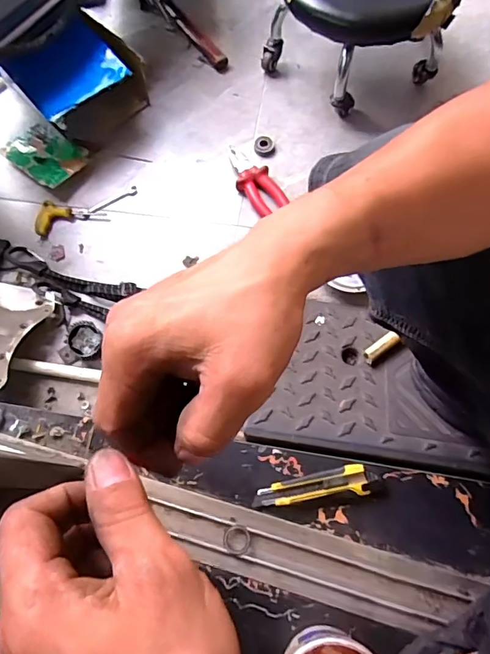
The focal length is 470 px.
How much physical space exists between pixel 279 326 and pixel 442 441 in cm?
52.4

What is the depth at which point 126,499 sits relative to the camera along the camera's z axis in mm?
205

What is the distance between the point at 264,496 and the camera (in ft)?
2.02

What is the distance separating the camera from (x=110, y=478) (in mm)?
215

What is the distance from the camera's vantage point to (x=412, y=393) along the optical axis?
0.69 meters

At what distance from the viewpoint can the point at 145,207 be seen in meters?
0.88

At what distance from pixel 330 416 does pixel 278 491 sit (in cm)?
12.8

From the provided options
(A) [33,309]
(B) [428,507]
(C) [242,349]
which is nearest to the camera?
(C) [242,349]

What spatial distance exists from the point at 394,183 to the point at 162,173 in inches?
28.73

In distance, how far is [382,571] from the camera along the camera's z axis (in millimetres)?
582

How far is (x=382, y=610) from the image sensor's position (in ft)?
1.87

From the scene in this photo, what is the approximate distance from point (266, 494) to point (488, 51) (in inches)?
39.97

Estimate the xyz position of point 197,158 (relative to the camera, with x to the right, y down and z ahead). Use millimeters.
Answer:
(-94, -331, 920)

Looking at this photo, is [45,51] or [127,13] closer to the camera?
[45,51]

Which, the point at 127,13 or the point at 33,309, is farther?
the point at 127,13

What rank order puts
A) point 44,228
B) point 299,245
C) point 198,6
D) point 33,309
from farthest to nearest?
point 198,6
point 44,228
point 33,309
point 299,245

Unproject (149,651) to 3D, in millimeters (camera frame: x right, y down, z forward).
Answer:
(-33, 114, 164)

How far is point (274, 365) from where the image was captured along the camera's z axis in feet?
0.69

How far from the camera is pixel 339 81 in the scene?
870 mm

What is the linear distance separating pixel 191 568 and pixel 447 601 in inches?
20.43

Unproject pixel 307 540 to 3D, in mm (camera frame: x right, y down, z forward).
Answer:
(79, 271, 596)

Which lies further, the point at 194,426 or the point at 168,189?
the point at 168,189

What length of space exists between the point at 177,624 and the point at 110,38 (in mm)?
988
